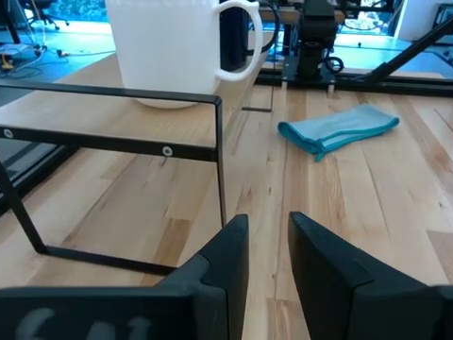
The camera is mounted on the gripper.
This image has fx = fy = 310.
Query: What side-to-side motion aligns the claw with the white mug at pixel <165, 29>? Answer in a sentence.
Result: It's 6.2 centimeters left.
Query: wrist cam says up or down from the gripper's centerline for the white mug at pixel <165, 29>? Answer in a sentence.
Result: Shift up, then it points at the white mug at pixel <165, 29>.
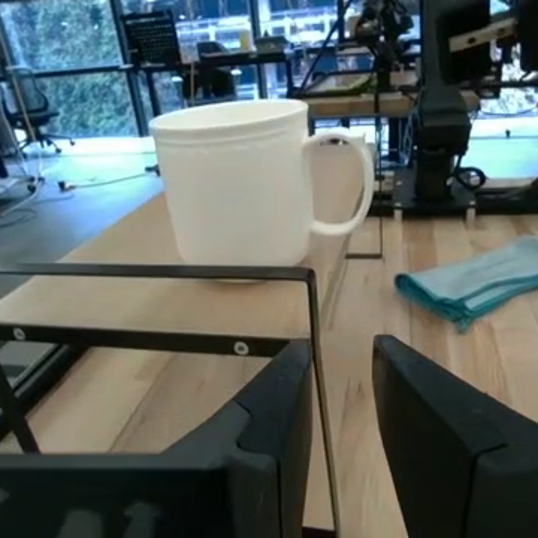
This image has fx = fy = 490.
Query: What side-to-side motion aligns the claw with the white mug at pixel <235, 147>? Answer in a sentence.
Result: It's 4.0 centimeters left.
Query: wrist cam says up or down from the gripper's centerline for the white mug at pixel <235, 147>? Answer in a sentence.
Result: Shift up, then it points at the white mug at pixel <235, 147>.
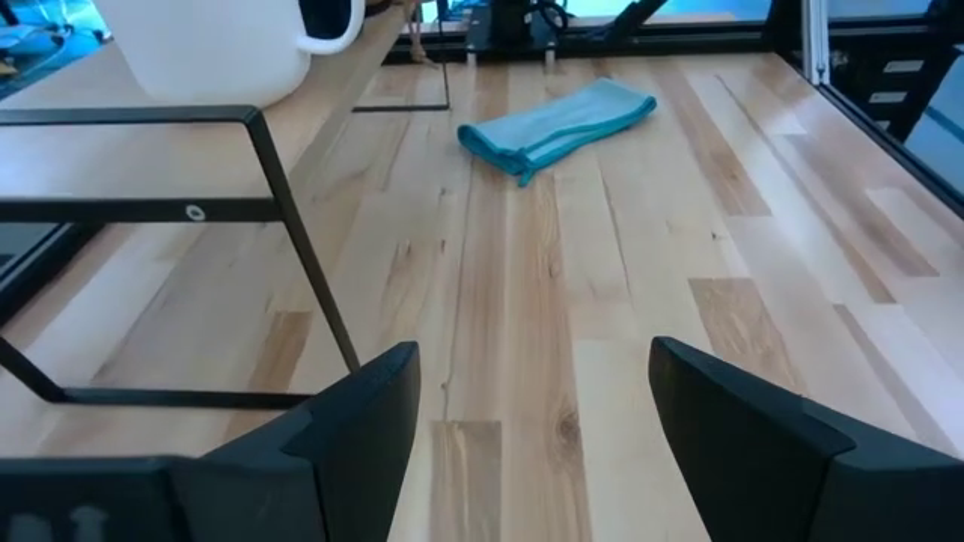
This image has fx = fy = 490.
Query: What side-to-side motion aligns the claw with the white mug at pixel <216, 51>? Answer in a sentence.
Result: It's 12.7 centimeters left.
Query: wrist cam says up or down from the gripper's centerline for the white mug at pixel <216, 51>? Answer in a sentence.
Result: Shift up, then it points at the white mug at pixel <216, 51>.
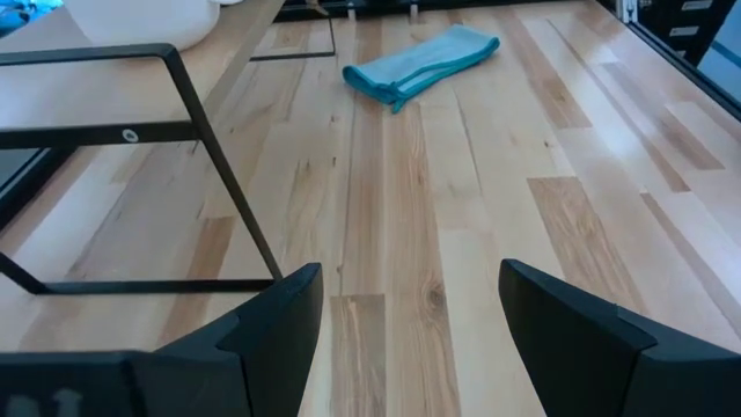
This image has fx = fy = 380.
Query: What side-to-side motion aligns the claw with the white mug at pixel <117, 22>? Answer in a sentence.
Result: It's 15.0 centimeters left.
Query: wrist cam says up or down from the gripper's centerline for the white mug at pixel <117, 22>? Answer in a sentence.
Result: Shift up, then it points at the white mug at pixel <117, 22>.
